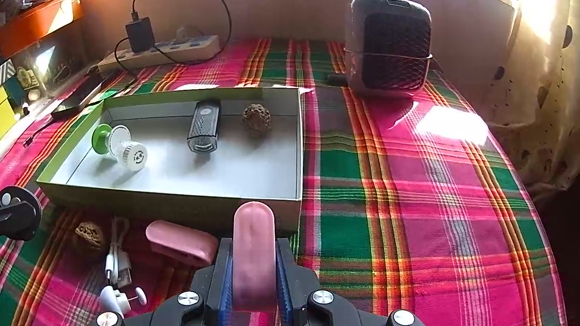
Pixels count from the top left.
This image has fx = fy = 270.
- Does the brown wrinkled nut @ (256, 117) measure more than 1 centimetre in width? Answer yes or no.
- Yes.
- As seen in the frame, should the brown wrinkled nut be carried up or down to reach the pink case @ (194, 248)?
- Down.
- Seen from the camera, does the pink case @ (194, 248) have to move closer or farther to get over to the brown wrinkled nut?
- Farther.
